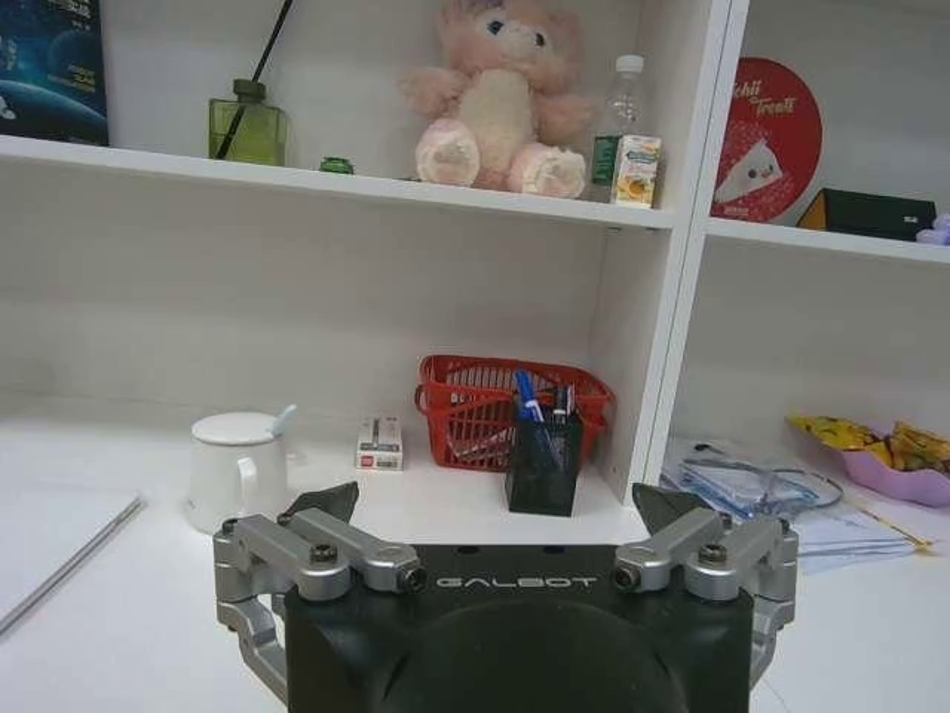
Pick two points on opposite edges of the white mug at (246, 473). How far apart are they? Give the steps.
Real size ≈ 8.5 cm
Edge pixels: (192, 473), (287, 473)
Size in the image = 287 − 192 = 95 px
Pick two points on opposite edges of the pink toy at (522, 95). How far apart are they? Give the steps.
Real size ≈ 23.7 cm
Edge pixels: (403, 82), (593, 104)
Size in the image = √((593 − 403)² + (104 − 82)²) = 191 px
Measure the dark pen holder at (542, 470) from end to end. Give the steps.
Real size ≈ 11.4 cm
Edge pixels: (536, 513), (551, 416)
Size in the image = √((551 − 536)² + (513 − 416)²) = 98 px
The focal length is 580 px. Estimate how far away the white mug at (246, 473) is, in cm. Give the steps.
Distance = focal length × real size / size in the image = 580 × 8.5 / 95 = 51.9 cm
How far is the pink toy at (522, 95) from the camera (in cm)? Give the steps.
Distance = focal length × real size / size in the image = 580 × 23.7 / 191 = 72.0 cm
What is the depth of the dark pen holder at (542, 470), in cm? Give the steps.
Distance = focal length × real size / size in the image = 580 × 11.4 / 98 = 67.5 cm
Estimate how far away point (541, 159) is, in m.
0.643
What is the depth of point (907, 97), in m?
0.840
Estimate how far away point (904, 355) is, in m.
0.935
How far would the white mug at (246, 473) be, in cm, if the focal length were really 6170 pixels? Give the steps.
Distance = focal length × real size / size in the image = 6170 × 8.5 / 95 = 552.1 cm
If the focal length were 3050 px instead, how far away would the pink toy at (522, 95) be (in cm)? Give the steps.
Distance = focal length × real size / size in the image = 3050 × 23.7 / 191 = 378.5 cm
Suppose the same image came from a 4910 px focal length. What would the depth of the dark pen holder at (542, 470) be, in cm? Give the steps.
Distance = focal length × real size / size in the image = 4910 × 11.4 / 98 = 571.2 cm
